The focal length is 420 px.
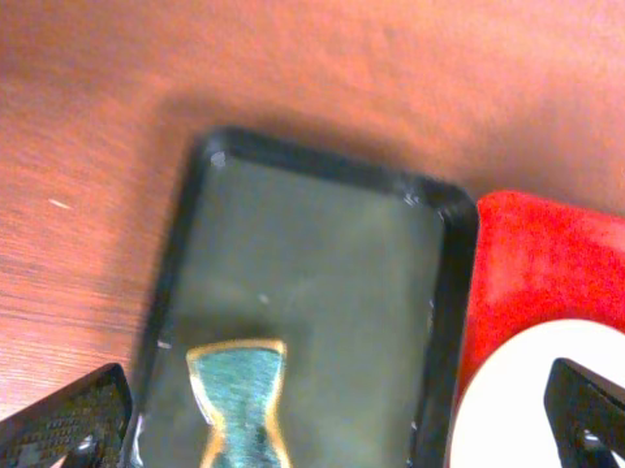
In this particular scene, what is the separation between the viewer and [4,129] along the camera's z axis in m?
0.284

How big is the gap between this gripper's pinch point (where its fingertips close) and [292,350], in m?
0.190

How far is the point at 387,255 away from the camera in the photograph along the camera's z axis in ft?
0.977

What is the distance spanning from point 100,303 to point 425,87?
279mm

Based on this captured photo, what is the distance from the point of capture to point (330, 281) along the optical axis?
0.952 feet

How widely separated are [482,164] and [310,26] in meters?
0.172

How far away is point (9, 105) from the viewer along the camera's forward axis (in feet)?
0.942

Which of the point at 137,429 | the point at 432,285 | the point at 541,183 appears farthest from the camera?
the point at 541,183

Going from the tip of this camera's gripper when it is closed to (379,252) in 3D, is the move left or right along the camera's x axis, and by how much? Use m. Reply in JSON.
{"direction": "right", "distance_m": 0.042}

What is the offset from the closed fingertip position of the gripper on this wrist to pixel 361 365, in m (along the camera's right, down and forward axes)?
(0.028, 0.055, 0.188)

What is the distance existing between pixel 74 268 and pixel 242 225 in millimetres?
107

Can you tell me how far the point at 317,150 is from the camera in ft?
0.906

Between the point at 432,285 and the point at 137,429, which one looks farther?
the point at 432,285

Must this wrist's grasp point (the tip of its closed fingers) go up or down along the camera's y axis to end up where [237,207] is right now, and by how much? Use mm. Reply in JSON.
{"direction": "up", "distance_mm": 52}

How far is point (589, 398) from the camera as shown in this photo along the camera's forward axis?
0.076m

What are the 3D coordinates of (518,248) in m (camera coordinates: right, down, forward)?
(0.158, 0.012, 0.313)

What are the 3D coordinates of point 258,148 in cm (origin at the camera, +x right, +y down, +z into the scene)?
(-3.6, -5.7, 28.6)

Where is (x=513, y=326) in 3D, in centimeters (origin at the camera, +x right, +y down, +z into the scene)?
(14.9, 6.9, 30.3)

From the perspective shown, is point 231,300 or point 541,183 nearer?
point 231,300

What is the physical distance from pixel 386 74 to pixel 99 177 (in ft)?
0.721

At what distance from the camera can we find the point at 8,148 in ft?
0.926

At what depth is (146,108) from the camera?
299 mm

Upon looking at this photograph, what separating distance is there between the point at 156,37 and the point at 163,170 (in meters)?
0.101

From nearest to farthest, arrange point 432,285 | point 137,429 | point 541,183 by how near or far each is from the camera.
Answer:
point 137,429 < point 432,285 < point 541,183

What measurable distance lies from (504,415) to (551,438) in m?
0.040

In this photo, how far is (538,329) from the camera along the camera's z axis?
300 mm
